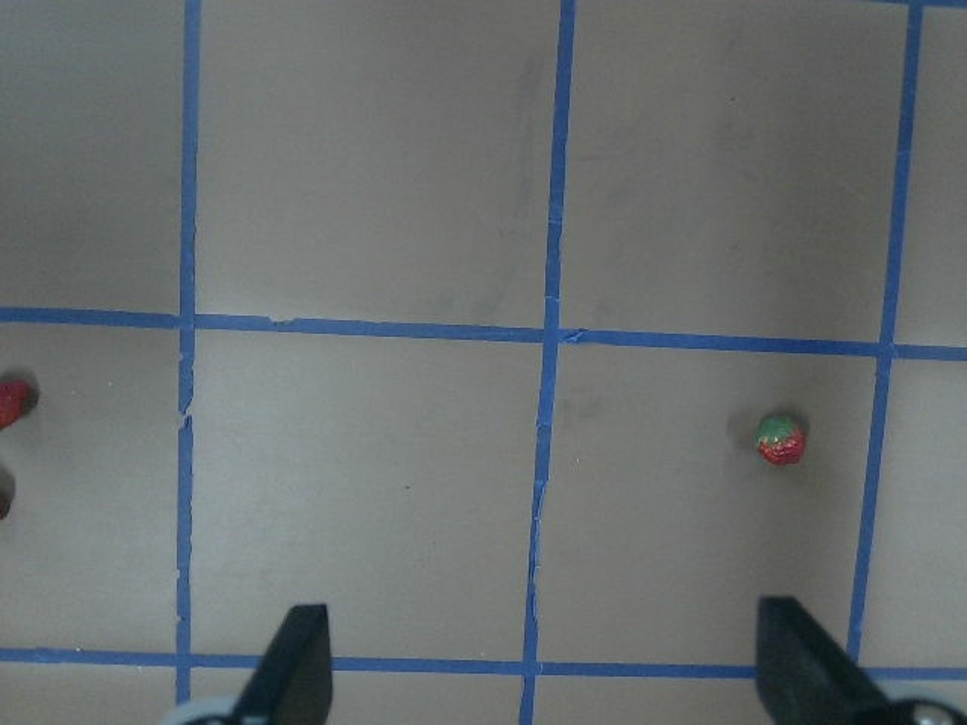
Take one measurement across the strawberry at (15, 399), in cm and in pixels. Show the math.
Actual size: about 2.6 cm
Opposite edges: (15, 381), (15, 420)
Size in pixels = 420 - 381 = 39 px
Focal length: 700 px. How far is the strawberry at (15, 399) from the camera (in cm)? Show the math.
Depth = focal length * actual size / size in pixels = 700 * 2.6 / 39 = 46.7 cm
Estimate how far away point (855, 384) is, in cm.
49.0
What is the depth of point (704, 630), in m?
0.503
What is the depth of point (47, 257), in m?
0.456
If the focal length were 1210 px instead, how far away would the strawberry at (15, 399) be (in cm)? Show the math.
Depth = focal length * actual size / size in pixels = 1210 * 2.6 / 39 = 80.7 cm
